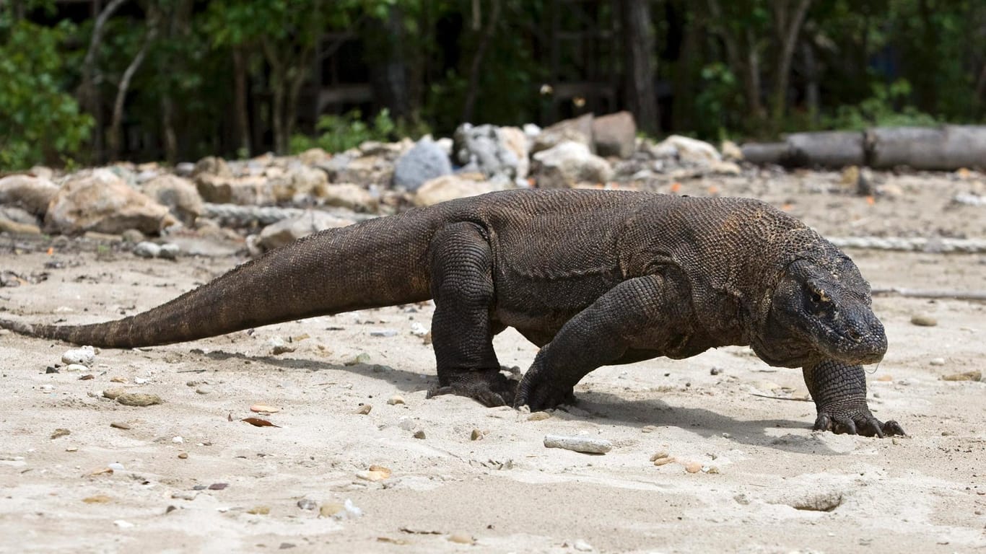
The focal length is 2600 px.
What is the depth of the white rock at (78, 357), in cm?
1091.4
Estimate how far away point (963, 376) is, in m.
12.320
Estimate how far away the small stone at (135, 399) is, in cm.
947.7
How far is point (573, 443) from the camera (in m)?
9.078
